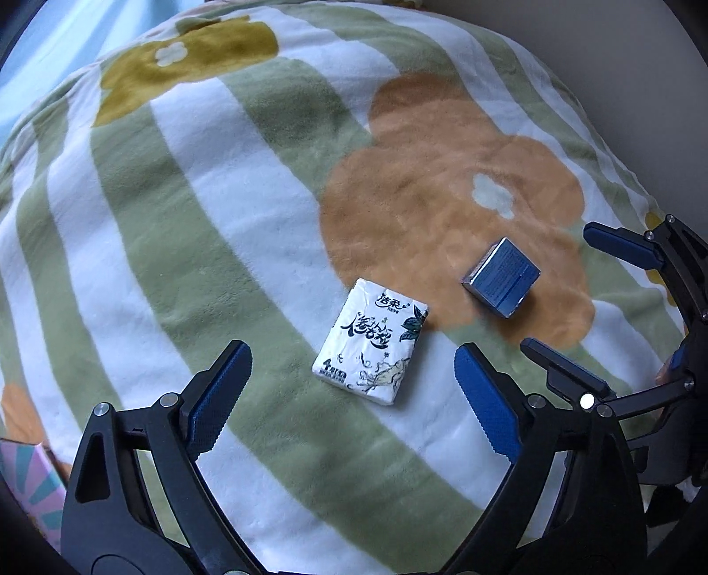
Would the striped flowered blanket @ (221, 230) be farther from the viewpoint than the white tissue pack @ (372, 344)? yes
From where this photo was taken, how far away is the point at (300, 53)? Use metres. Close to 0.197m.
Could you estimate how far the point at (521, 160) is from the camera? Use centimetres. Estimated at 22.0cm.
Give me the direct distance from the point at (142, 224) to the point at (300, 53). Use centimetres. That's roughly 20.9cm.
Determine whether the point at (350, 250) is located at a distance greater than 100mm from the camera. yes
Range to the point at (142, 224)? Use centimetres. Roughly 15.4cm.
